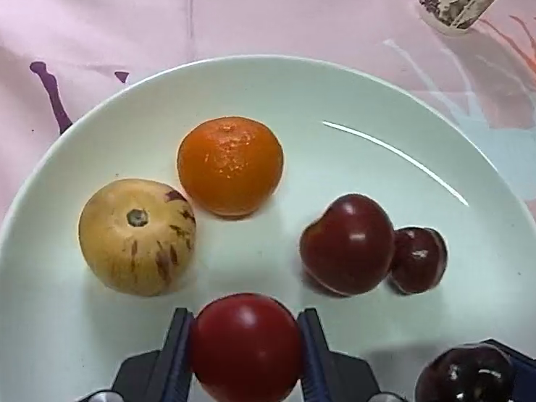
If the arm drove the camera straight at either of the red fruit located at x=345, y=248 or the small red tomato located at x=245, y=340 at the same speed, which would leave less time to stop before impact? The small red tomato.
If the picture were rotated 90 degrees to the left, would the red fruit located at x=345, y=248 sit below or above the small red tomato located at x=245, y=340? Above.
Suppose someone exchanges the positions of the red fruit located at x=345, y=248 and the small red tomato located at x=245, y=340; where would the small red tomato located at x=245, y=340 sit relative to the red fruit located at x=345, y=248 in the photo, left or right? Right.
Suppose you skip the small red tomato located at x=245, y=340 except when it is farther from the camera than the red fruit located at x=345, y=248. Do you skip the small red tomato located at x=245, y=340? Yes.
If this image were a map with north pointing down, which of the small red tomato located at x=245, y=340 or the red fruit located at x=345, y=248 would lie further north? The small red tomato.
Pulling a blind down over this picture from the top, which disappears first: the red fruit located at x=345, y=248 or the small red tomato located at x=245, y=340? The red fruit.
